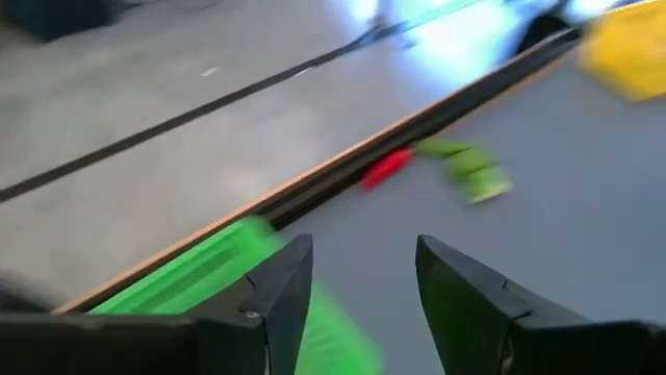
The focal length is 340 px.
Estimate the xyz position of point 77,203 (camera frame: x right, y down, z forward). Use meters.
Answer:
(-0.970, 0.048, 1.251)

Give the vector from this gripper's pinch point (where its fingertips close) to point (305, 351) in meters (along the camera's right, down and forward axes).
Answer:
(-0.029, 0.080, 0.097)

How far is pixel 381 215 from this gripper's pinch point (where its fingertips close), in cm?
17.1

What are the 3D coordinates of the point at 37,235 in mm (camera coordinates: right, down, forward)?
(-1042, 158, 1165)

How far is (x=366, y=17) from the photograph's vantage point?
219.1cm

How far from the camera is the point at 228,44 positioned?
1.953 meters

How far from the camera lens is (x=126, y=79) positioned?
1.719m

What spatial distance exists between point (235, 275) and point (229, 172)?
1208mm

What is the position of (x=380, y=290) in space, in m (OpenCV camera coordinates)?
(0.032, 0.071, 0.241)

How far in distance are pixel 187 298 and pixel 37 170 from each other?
1.600 metres

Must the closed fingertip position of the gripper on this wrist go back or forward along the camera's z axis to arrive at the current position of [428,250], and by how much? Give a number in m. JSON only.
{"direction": "back", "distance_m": 0.018}

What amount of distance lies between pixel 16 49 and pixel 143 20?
673 millimetres

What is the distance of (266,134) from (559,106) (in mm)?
1276

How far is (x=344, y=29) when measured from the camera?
2.089 meters

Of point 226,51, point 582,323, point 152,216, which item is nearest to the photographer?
point 582,323

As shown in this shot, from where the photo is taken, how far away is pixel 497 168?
0.312 meters

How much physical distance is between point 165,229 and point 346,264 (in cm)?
112.7

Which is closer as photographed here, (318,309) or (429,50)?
(318,309)

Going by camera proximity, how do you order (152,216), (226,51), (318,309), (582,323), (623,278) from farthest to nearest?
(226,51) → (152,216) → (623,278) → (318,309) → (582,323)

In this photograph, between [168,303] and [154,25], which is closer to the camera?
[168,303]

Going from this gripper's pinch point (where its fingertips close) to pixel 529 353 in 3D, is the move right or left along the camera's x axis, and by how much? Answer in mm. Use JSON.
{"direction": "right", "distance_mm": 21}

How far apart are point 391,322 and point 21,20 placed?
254.6cm

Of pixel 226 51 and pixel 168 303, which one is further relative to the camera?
pixel 226 51

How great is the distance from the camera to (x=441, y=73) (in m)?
1.825

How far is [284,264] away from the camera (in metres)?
0.080

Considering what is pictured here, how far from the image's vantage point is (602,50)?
15.39 inches

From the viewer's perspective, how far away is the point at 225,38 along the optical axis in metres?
1.992
